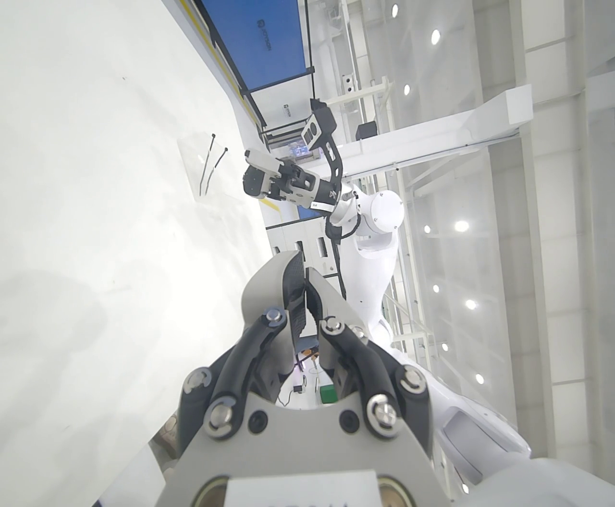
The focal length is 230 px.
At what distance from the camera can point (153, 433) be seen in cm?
18.9

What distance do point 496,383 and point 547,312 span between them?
1564mm

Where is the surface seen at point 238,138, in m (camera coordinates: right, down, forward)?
(-0.180, -0.357, 0.591)

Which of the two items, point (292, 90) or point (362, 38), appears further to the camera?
point (362, 38)

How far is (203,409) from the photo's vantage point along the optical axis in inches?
2.65

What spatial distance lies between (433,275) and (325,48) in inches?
183.12

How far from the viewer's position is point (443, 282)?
4287 mm

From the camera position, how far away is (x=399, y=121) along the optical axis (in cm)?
415.3

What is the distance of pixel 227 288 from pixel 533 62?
386.7 centimetres

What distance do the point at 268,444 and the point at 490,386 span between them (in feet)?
16.979

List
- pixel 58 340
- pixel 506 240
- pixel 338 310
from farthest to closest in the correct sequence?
pixel 506 240 > pixel 58 340 > pixel 338 310

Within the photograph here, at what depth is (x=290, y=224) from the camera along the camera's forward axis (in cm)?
124.7

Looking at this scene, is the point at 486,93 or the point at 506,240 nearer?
the point at 486,93

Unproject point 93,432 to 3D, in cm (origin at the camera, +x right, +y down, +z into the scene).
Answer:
(-14.6, 11.3, 14.5)

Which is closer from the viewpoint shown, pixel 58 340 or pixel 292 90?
pixel 58 340

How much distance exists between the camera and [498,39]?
240.9 centimetres

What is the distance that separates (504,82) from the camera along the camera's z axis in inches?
98.93

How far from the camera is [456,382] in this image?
14.163 feet

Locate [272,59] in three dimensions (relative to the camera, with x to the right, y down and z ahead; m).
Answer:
(-0.330, -2.185, 2.238)

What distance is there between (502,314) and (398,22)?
506.2cm

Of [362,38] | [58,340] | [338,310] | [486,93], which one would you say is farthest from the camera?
[362,38]

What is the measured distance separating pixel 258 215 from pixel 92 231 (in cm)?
48.3

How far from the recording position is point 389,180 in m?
4.770
